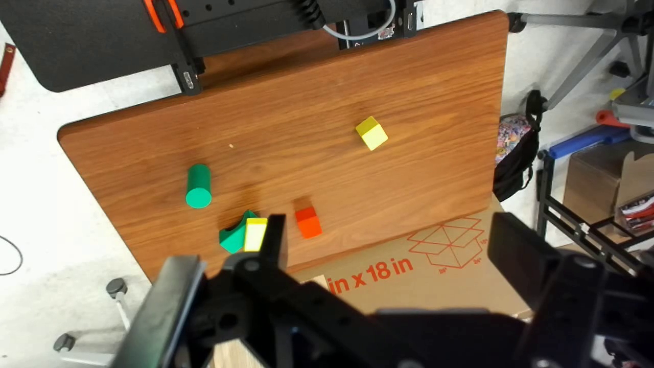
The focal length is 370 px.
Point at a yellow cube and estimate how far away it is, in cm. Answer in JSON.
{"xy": [371, 132], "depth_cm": 53.3}
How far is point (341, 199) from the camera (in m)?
0.619
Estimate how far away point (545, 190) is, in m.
1.620
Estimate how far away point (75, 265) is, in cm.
139.0
